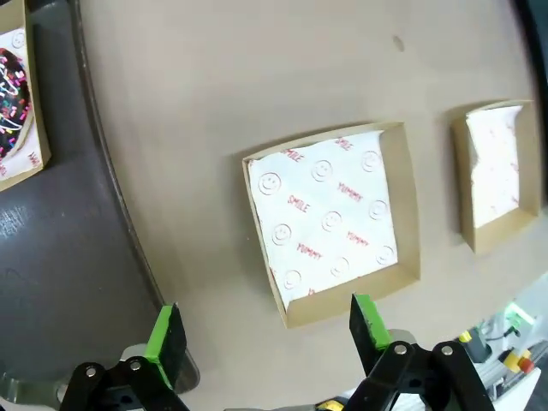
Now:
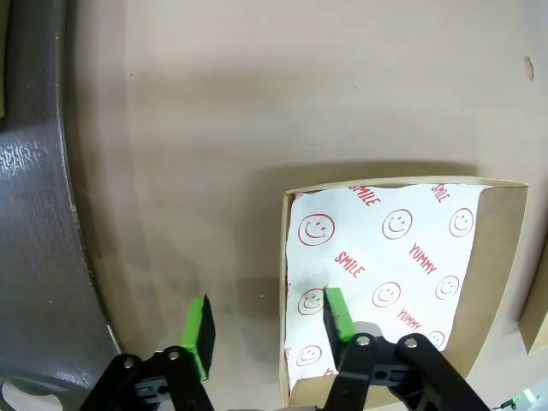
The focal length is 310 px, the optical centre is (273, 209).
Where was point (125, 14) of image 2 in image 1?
[126, 78]
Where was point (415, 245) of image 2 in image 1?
[340, 183]
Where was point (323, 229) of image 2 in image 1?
[273, 182]
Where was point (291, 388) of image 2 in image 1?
[286, 308]
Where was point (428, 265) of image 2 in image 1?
[356, 195]
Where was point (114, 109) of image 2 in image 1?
[131, 136]
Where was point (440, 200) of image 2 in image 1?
[347, 149]
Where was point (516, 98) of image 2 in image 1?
[391, 67]
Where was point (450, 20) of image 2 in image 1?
[327, 32]
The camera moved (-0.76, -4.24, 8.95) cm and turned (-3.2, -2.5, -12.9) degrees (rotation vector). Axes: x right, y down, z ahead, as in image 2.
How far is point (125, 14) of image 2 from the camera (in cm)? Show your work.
In image 1: (126, 78)
Lens distortion: too large to triangulate
Estimated depth ≈ 11.5 cm
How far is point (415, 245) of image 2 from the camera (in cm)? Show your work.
In image 1: (340, 183)
Lens distortion: too large to triangulate
Estimated depth ≈ 16.2 cm
